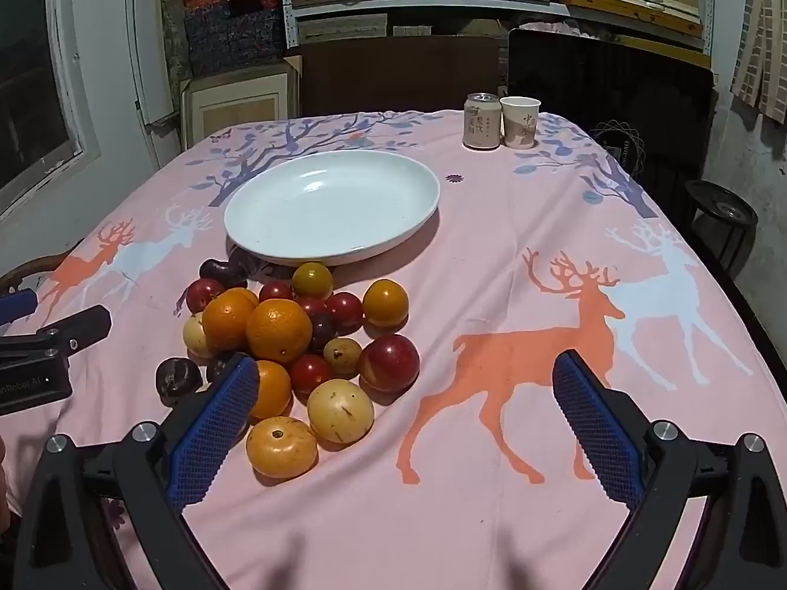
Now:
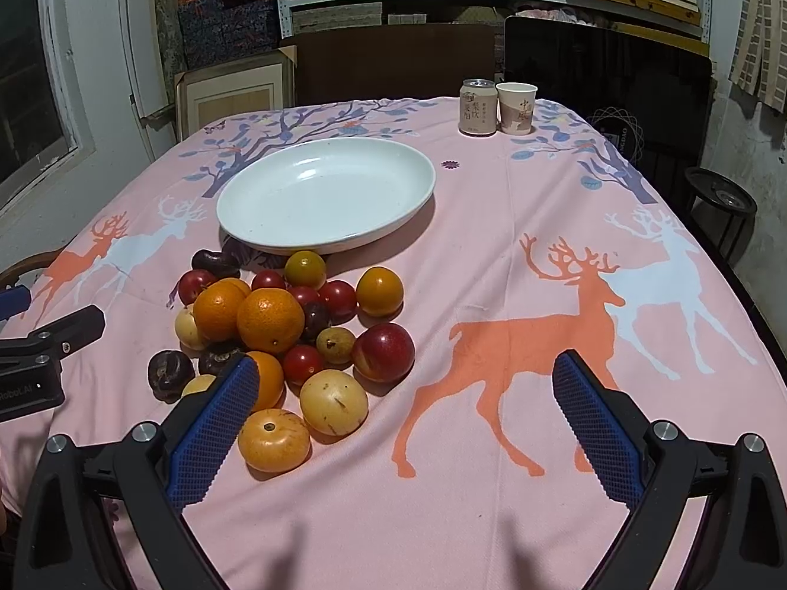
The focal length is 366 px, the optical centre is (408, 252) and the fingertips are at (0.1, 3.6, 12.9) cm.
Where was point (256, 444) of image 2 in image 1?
[265, 451]
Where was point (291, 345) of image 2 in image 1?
[299, 355]
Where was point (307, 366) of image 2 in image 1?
[315, 376]
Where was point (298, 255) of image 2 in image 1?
[305, 267]
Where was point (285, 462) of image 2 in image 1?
[292, 469]
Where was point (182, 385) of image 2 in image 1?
[190, 392]
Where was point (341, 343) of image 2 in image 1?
[348, 353]
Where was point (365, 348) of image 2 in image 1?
[372, 358]
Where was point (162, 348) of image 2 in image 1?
[169, 355]
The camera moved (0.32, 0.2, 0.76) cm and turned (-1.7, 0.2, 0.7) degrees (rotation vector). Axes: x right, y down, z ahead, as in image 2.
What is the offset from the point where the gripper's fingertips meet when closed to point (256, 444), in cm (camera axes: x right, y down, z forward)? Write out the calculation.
Match in image 1: (265, 451)
Lens distortion: too large to triangulate
Depth by eye ≈ 17.5 cm
Right of the camera ≈ -8.7 cm
Down from the camera ≈ 11.0 cm
Offset = (right, down, depth) - fingertips = (-8.7, 11.0, 17.5) - (0.1, 3.6, 12.9) = (-8.8, 7.4, 4.6) cm
Would closing now pinch that exact spot? no
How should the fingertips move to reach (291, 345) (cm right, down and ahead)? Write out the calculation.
Match in image 1: (299, 355)
Lens distortion: small
Corrected for the turn = (299, 355) rotated by (1.7, -0.2, -0.7) degrees = (300, 345)
Shift in x = 300 - 291 = 9 px, too small to triangulate
Depth by eye ≈ 23.1 cm
Right of the camera ≈ -7.9 cm
Down from the camera ≈ 6.3 cm
Offset = (right, down, depth) - fingertips = (-7.9, 6.3, 23.1) - (0.1, 3.6, 12.9) = (-8.0, 2.7, 10.2) cm
Would closing now pinch that exact spot? no
